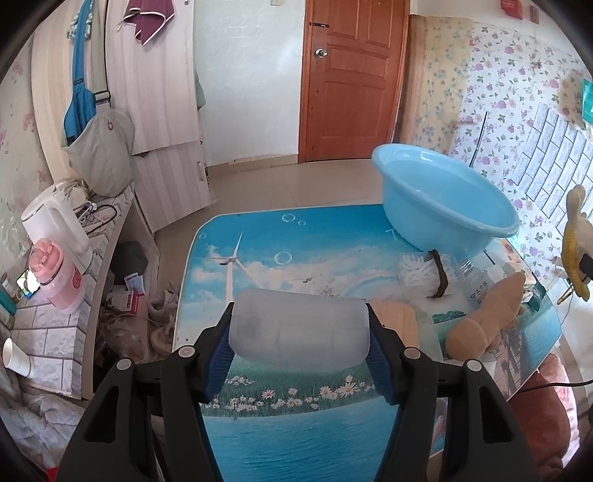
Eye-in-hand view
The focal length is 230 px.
Looking at this photo, what's the depth of the blue basin located at (x=447, y=200)? Tell me briefly. -> About 36.2 cm from the camera.
does point (x=323, y=307) sit closer to the lens than the table located at (x=297, y=438) does
(yes/no) -> Yes.
does the frosted plastic jar located at (x=298, y=328) sit further than 20 cm away from the lens
(yes/no) -> No.
